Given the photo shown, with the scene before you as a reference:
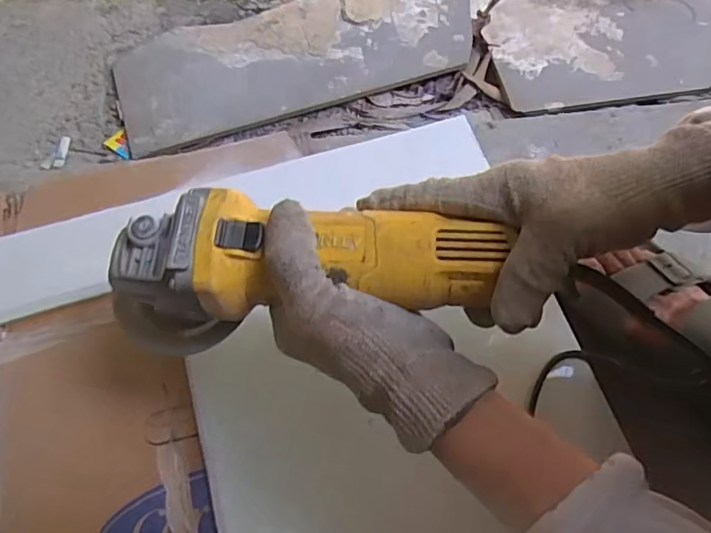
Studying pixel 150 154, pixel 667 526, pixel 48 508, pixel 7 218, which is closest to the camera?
pixel 667 526

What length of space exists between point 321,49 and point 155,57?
0.664 ft

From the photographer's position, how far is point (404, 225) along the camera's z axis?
306mm

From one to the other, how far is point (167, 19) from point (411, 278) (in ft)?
1.944

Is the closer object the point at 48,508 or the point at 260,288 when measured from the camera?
the point at 260,288

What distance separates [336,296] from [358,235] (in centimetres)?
4.0

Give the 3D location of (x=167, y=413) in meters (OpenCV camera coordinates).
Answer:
(-0.165, 0.129, 0.498)

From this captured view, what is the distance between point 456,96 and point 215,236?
46.7cm

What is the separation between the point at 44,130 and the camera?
2.117 ft

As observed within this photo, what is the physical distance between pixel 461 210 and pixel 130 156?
0.463 m

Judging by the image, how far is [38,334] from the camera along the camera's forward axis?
20.63 inches

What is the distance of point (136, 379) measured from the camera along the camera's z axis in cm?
50.6

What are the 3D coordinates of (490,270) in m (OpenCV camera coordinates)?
(0.073, 0.002, 0.295)

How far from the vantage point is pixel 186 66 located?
0.669 meters

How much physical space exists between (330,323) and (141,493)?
0.296m

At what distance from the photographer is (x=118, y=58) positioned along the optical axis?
0.690 metres

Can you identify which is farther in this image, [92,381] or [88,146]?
[88,146]

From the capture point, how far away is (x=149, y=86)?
2.153ft

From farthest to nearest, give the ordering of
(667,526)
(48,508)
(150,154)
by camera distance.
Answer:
(150,154)
(48,508)
(667,526)

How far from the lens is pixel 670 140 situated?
28.3cm

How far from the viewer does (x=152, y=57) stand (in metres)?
0.675

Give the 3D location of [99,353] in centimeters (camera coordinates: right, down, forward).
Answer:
(-22.9, 7.8, 50.8)

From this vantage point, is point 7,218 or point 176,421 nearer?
point 176,421
